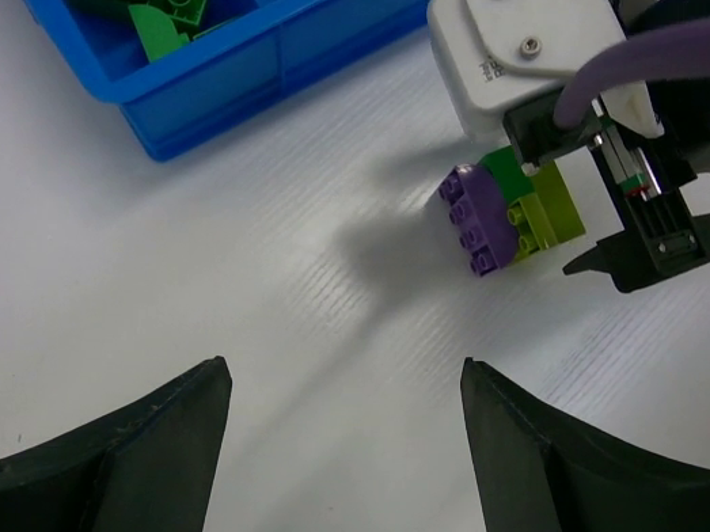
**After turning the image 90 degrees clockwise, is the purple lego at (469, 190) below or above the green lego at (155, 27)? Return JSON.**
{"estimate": "below"}

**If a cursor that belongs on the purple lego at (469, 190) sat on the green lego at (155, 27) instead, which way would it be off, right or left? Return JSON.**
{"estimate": "left"}

